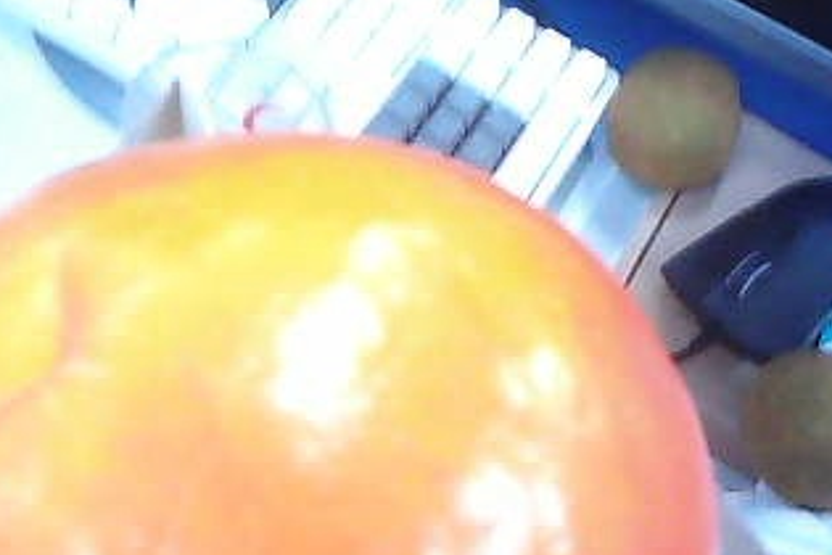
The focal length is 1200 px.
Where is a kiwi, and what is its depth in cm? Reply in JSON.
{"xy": [672, 114], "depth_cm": 54.4}
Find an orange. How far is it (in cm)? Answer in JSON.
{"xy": [246, 479], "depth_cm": 7.9}
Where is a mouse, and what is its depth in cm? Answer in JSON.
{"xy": [796, 262], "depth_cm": 49.9}
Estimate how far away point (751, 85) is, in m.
0.58
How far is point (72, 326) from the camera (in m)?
0.09
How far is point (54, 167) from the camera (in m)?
0.53
